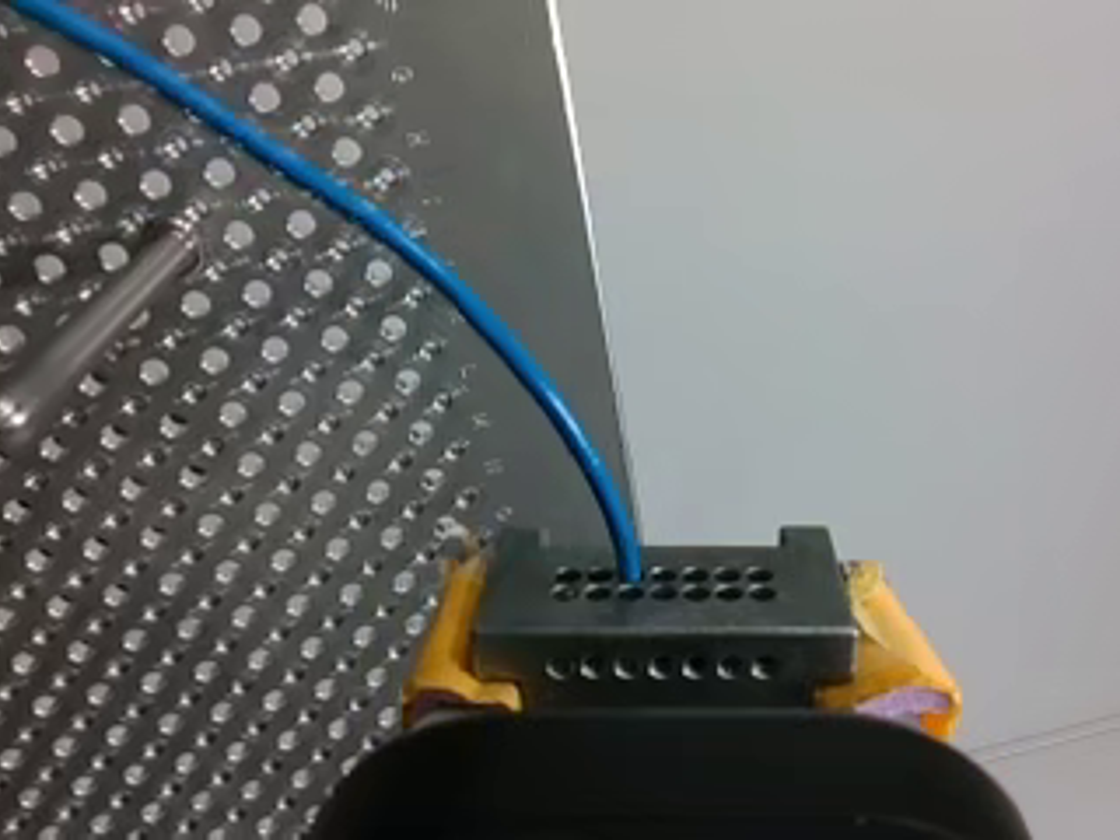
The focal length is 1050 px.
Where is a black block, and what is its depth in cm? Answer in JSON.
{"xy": [666, 614], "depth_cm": 11.5}
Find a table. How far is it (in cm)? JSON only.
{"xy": [250, 579], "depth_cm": 39.3}
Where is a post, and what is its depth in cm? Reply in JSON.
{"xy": [89, 341], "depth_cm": 24.2}
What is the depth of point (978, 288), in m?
1.052
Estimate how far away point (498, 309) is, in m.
0.370
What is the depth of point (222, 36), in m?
0.322
